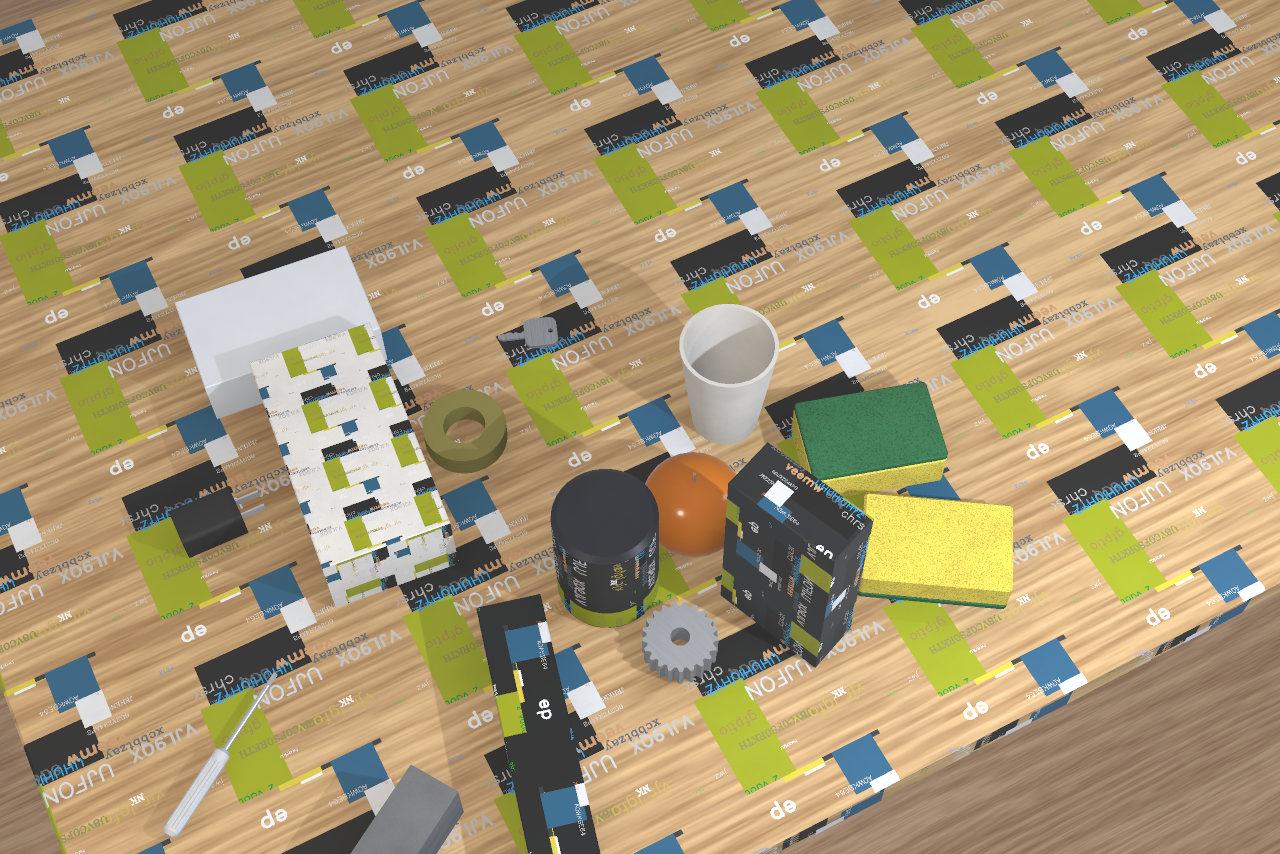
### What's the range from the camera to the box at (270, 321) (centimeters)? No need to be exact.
roughly 142 cm

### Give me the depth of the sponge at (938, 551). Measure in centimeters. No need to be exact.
roughly 133 cm

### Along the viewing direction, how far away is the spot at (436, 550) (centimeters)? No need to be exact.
roughly 134 cm

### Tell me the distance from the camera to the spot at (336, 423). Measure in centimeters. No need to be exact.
roughly 135 cm

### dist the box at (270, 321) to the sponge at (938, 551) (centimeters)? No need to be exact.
roughly 53 cm

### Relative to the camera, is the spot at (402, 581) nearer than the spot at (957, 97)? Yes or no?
yes

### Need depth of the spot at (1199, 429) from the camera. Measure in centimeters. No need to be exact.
roughly 142 cm

